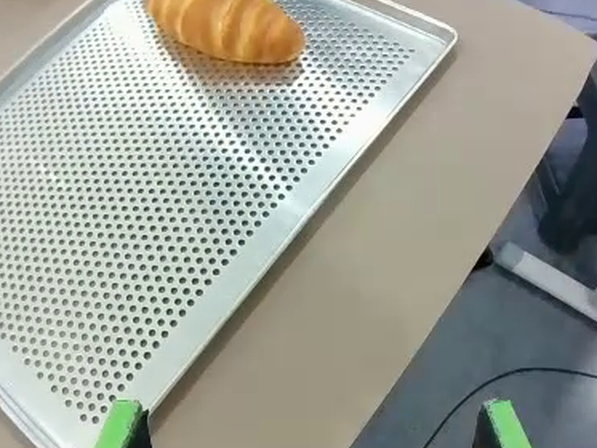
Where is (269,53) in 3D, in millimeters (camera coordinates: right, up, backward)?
(-21, 125, -413)

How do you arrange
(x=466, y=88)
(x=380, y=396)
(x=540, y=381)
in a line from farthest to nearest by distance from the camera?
(x=540, y=381)
(x=466, y=88)
(x=380, y=396)

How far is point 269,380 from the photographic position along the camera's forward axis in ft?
1.040

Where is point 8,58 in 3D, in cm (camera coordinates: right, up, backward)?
(-26.9, 15.6, -48.0)

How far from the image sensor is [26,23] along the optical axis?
1.651 ft

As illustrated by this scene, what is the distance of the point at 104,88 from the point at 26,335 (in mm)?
206

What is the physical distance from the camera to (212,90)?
426mm

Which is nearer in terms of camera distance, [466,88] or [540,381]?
[466,88]

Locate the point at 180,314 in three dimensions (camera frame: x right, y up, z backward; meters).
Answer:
(-0.071, -0.054, -0.341)

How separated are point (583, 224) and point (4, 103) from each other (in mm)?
1164

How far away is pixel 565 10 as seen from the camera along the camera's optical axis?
169.5 cm

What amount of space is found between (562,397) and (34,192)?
1122 millimetres

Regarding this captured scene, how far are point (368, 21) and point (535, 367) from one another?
96.8 centimetres

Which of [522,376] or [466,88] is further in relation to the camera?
[522,376]

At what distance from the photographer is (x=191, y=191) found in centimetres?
38.1

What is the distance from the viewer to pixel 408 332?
1.060 ft

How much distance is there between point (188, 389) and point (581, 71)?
1.218ft

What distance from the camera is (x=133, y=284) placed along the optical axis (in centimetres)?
35.1

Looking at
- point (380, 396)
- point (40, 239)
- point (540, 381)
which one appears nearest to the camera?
point (380, 396)

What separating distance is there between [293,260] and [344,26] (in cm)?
20.9

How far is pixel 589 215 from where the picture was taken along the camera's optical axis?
1.160 m

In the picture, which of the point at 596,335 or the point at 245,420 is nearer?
the point at 245,420

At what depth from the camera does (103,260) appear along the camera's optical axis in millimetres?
361
